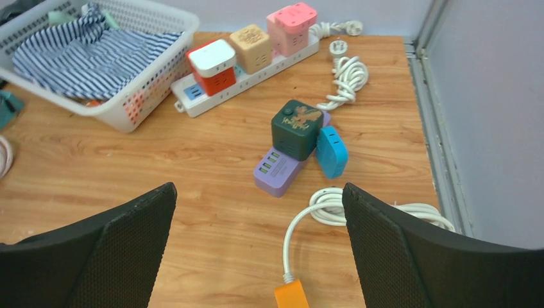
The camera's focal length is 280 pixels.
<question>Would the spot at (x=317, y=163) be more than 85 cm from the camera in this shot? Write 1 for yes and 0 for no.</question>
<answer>0</answer>
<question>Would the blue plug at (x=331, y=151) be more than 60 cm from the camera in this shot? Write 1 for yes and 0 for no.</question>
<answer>0</answer>
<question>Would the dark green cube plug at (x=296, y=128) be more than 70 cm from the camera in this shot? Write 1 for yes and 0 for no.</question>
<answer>0</answer>
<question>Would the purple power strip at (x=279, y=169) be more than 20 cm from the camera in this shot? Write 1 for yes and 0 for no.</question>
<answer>1</answer>
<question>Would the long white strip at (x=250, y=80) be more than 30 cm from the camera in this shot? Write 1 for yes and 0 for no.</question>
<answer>1</answer>
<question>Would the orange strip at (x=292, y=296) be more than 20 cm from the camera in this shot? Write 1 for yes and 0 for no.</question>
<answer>1</answer>
